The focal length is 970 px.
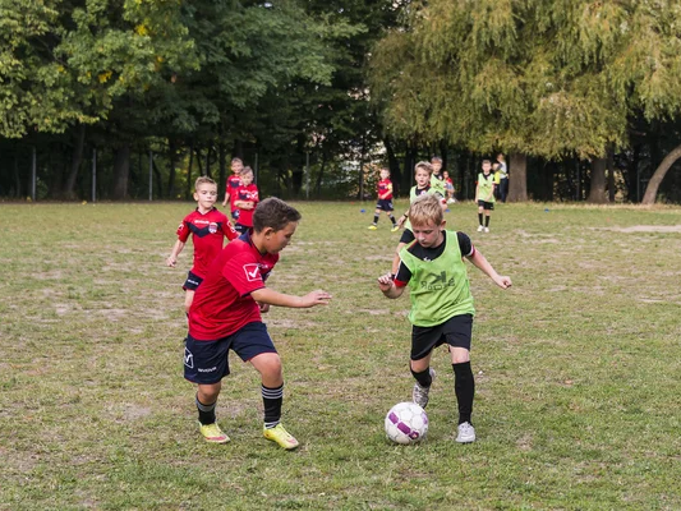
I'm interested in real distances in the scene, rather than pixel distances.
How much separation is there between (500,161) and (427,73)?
965 cm

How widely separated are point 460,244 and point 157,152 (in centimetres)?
3770

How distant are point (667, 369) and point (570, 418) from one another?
1797 mm

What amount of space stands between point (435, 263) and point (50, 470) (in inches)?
102

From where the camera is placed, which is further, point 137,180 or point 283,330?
point 137,180

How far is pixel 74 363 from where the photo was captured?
8.05 metres

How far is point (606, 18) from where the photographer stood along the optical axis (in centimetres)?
3350

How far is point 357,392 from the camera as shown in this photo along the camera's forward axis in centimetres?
710

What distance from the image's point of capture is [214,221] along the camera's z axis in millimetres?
9228

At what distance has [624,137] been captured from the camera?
1435 inches

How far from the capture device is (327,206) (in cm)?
3776

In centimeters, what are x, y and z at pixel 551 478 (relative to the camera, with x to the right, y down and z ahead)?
(111, 118, 509)

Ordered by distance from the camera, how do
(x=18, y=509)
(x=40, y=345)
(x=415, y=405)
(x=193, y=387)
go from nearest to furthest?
(x=18, y=509)
(x=415, y=405)
(x=193, y=387)
(x=40, y=345)

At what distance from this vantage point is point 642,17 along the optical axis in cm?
3358

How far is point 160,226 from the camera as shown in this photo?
2367 centimetres

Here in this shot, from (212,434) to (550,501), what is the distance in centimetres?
213

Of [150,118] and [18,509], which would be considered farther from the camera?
[150,118]

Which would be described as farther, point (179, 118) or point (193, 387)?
point (179, 118)

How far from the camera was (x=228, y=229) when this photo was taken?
9266mm

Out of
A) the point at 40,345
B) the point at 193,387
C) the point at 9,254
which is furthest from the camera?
the point at 9,254

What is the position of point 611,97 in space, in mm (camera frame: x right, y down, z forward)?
(9851, -5739, 35117)

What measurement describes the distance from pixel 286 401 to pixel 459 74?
3112 cm

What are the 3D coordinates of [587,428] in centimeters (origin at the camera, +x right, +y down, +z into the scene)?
(155, 109, 607)
